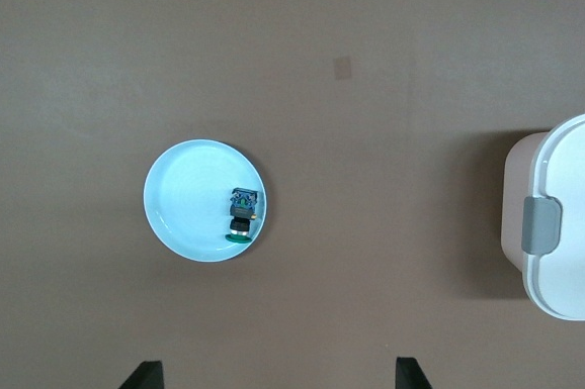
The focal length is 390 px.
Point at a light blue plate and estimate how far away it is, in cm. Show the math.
Position in the image: (192, 180)
Endpoints: (205, 139), (205, 261)
Span in the image = 261 - 139 = 122 px
Actual span ~ 18.3 cm
Depth = focal length * actual span / span in the image = 390 * 18.3 / 122 = 58.5 cm
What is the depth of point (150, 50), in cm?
55.5
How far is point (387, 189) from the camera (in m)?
0.579
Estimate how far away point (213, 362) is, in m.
0.657
